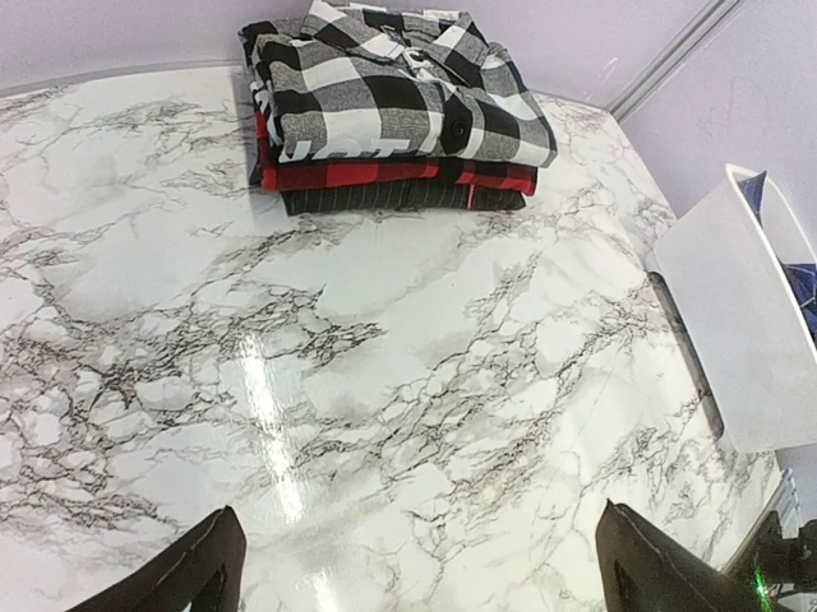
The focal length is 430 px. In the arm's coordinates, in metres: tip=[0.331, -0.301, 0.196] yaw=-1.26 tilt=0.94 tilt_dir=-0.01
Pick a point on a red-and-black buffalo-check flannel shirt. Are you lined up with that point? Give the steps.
Red-and-black buffalo-check flannel shirt: pixel (333, 172)
Going straight down, the gripper lands at: (305, 515)
Gap right in the picture ≈ -0.009 m, after correcting for the viewing angle (in raw pixels, the point is right of the landing spot)
Gap up in the picture ≈ 0.232 m
Picture right, in the arm's axes = (cos(yaw), sin(yaw)) = (cos(-1.26), sin(-1.26)) = (0.306, -0.952)
Picture up, in the arm's axes = (-sin(yaw), cos(yaw)) = (0.952, 0.306)
Move = gap right × picture right + gap up × picture up = -0.009 × (0.306, -0.952) + 0.232 × (0.952, 0.306) = (0.218, 0.080) m
Target = tip + move = (0.331, -0.301) + (0.218, 0.080) = (0.549, -0.221) m
Distance to move = √(0.218² + 0.080²) = 0.232 m
Lined up (within 0.02 m)? 0.232 ≥ 0.02, so no
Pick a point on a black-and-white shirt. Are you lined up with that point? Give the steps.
Black-and-white shirt: pixel (370, 82)
Going straight down, the gripper lands at: (305, 515)
Gap right in the picture ≈ -0.001 m
Gap up in the picture ≈ 0.277 m
Picture right, in the arm's axes = (cos(yaw), sin(yaw)) = (cos(-1.26), sin(-1.26)) = (0.306, -0.952)
Picture up, in the arm's axes = (-sin(yaw), cos(yaw)) = (0.952, 0.306)
Move = gap right × picture right + gap up × picture up = -0.001 × (0.306, -0.952) + 0.277 × (0.952, 0.306) = (0.263, 0.086) m
Target = tip + move = (0.331, -0.301) + (0.263, 0.086) = (0.594, -0.215) m
Distance to move = √(0.263² + 0.086²) = 0.277 m
Lined up (within 0.02 m)? 0.277 ≥ 0.02, so no
